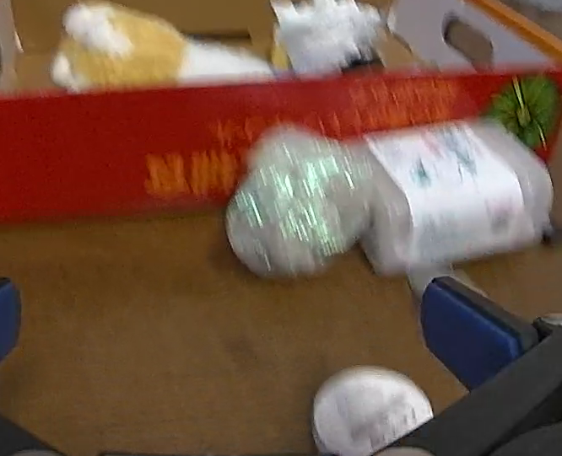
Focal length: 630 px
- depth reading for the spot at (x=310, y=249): 25 cm
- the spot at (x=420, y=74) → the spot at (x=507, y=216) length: 8 cm
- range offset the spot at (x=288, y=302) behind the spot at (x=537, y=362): 17 cm
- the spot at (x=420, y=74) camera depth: 28 cm
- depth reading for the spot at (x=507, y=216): 26 cm
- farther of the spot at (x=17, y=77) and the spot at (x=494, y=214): The spot at (x=17, y=77)
